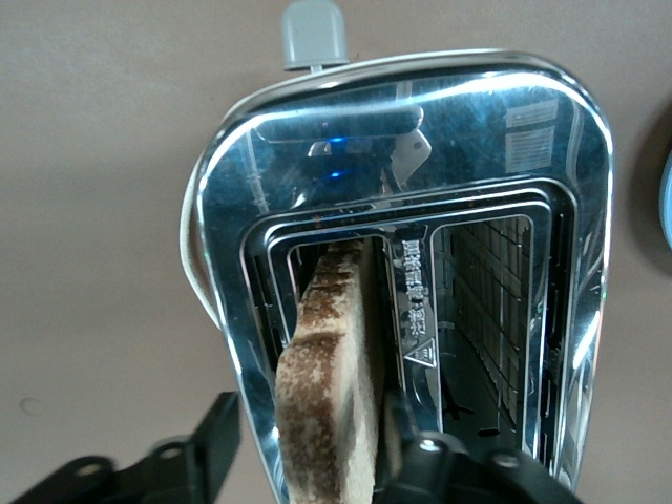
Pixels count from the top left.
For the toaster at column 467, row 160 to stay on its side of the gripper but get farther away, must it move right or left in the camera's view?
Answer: Right.
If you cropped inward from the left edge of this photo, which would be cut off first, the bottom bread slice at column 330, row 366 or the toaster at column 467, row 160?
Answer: The bottom bread slice.
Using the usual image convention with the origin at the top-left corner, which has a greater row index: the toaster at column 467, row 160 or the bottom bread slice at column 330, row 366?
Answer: The bottom bread slice.
